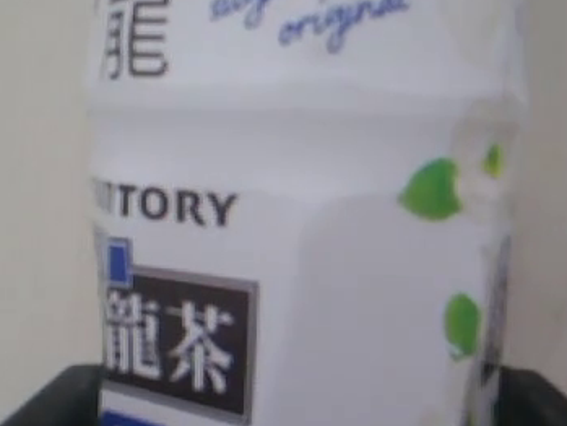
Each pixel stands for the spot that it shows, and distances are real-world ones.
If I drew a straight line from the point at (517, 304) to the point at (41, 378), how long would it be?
~101 millimeters
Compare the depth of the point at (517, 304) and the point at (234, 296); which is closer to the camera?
the point at (234, 296)
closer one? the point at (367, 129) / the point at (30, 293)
the point at (367, 129)
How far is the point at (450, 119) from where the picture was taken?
~92 millimeters
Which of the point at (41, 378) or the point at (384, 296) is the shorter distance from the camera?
the point at (384, 296)
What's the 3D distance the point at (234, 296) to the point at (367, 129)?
~24 millimeters
